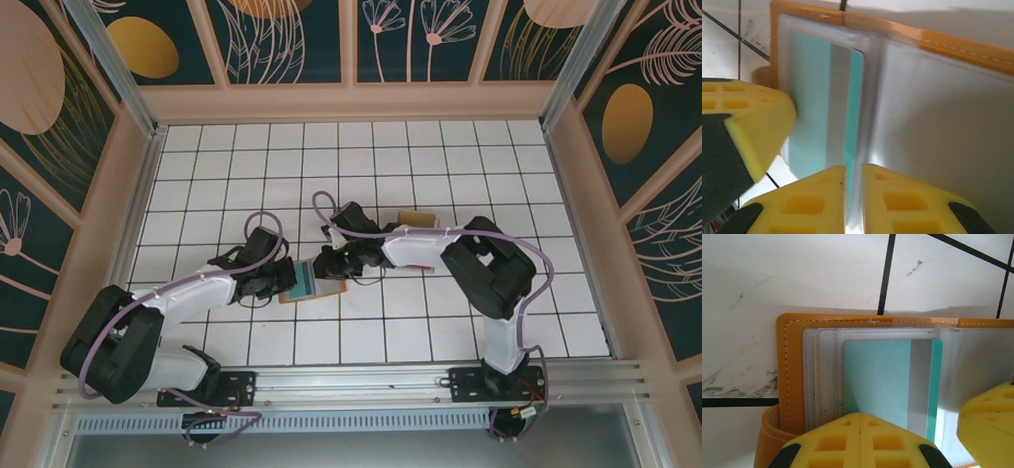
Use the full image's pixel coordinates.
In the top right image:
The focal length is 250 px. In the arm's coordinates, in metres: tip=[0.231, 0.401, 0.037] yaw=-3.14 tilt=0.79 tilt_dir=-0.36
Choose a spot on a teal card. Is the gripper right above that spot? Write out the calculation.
Teal card: pixel (808, 83)
Spot straight below the gripper: (886, 157)
Gap right in the picture ≈ -0.044 m
Gap up in the picture ≈ 0.028 m
Picture right, in the arm's axes = (cos(yaw), sin(yaw)) = (cos(-3.14), sin(-3.14)) = (-1.000, -0.002)
Picture up, in the arm's axes = (-sin(yaw), cos(yaw)) = (0.002, -1.000)
Move = gap right × picture right + gap up × picture up = -0.044 × (-1.000, -0.002) + 0.028 × (0.002, -1.000) = (0.044, -0.028) m
Goal = tip + move = (0.231, 0.401) + (0.044, -0.028) = (0.275, 0.373) m
Length of the move = √(0.044² + (-0.028)²) = 0.052 m
Lined up (within 0.02 m)? 0.052 ≥ 0.02, so no
